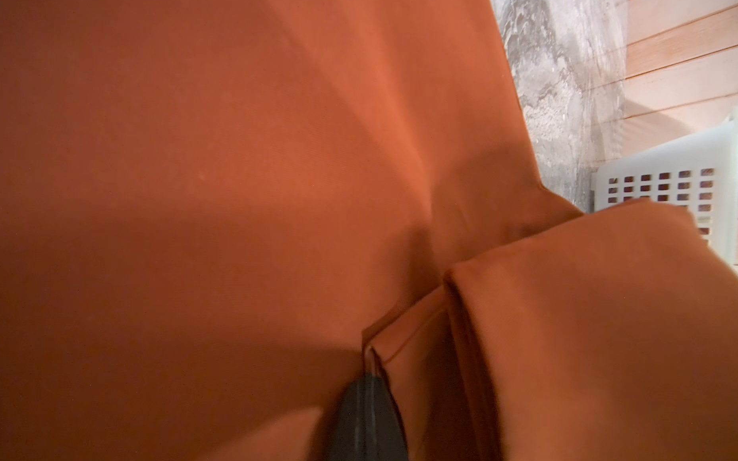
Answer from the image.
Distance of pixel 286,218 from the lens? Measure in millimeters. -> 73 millimeters
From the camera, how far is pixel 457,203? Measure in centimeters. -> 13.0 centimeters
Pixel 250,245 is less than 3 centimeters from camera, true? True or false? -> False
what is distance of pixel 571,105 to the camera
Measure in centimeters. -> 26.7 centimeters
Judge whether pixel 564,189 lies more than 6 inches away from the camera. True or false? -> True
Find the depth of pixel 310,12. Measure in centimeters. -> 7.8 centimeters
